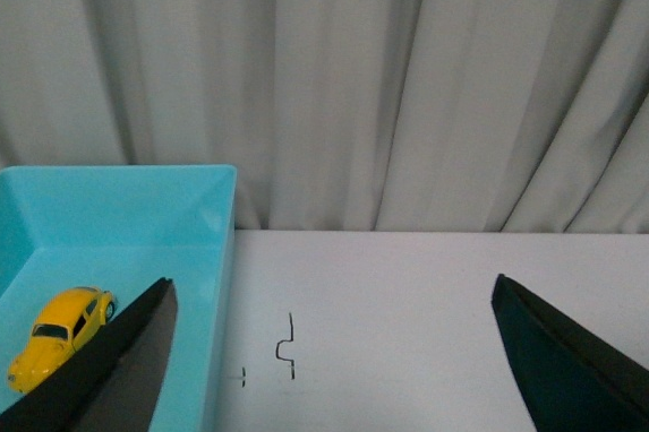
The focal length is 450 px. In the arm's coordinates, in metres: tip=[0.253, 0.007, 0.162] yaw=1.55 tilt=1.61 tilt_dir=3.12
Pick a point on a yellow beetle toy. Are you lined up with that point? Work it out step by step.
Yellow beetle toy: pixel (60, 337)
Going straight down, the gripper lands: below the picture
Gap right in the picture ≈ -0.183 m
Gap up in the picture ≈ 0.181 m
Picture right, in the arm's axes = (cos(yaw), sin(yaw)) = (cos(1.55), sin(1.55)) = (0.021, 1.000)
Picture up, in the arm's axes = (-sin(yaw), cos(yaw)) = (-1.000, 0.021)
Move = gap right × picture right + gap up × picture up = -0.183 × (0.021, 1.000) + 0.181 × (-1.000, 0.021) = (-0.185, -0.179) m
New position = tip + move = (0.253, 0.007) + (-0.185, -0.179) = (0.068, -0.172) m
Length of the move = √((-0.185)² + (-0.179)²) = 0.257 m
Lined up (within 0.02 m)? 0.257 ≥ 0.02, so no
